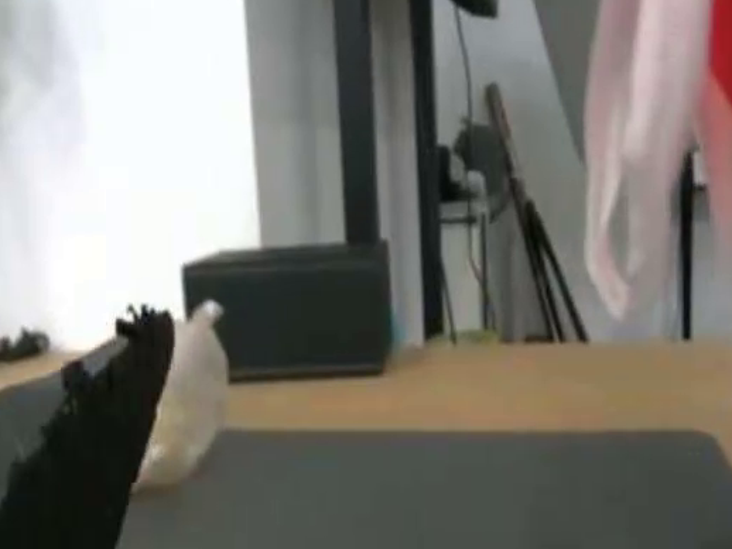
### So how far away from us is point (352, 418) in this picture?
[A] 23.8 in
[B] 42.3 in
A

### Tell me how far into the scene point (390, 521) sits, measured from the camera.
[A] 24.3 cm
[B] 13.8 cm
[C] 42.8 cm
C

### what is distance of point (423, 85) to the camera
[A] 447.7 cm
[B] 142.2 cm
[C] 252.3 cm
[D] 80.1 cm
B

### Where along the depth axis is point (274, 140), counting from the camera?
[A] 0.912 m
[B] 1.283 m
A

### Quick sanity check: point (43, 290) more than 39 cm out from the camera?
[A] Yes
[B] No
A

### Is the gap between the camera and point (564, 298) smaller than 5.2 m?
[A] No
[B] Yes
B

